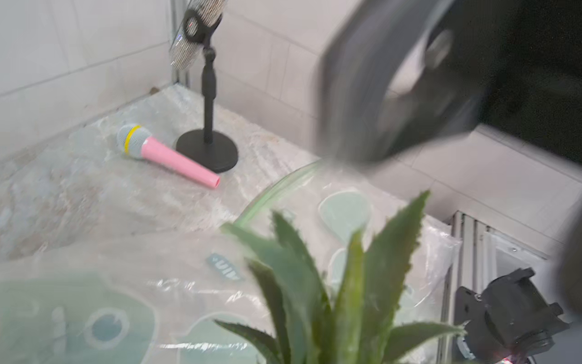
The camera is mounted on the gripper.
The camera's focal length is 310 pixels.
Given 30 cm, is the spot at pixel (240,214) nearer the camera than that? No
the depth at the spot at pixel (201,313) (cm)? About 39.2 cm
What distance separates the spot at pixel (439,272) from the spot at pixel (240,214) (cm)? About 37.0 cm
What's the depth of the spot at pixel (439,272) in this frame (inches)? About 20.4 in
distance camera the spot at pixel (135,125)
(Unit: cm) About 57.1 cm
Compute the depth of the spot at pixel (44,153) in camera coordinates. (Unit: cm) About 53.5 cm
